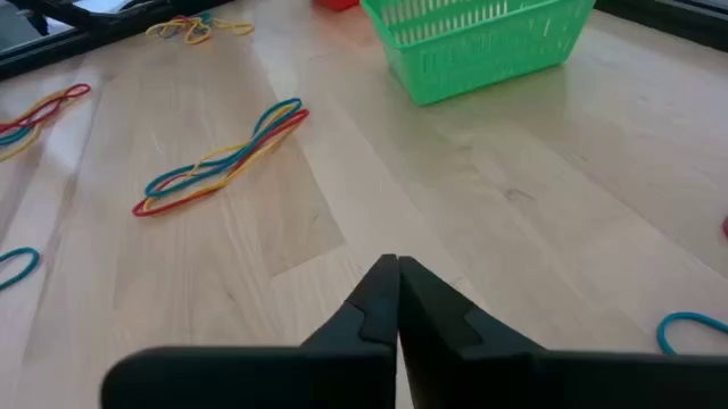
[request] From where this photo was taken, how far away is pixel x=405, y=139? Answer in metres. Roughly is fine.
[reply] 0.27 metres
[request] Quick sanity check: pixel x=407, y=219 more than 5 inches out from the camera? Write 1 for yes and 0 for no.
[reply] 1
